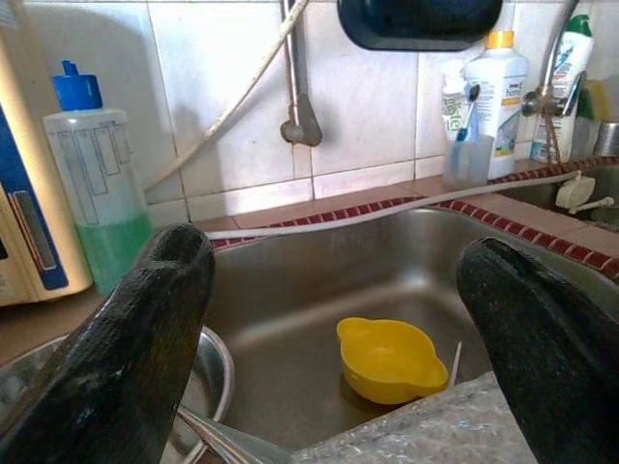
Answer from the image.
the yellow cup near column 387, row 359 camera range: 0.449 meters.
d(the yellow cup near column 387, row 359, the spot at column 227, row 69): 0.410 meters.
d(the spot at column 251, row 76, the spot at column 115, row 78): 0.159 meters.
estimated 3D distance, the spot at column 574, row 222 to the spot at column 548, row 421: 0.495 meters.
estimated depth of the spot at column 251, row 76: 0.479 meters.
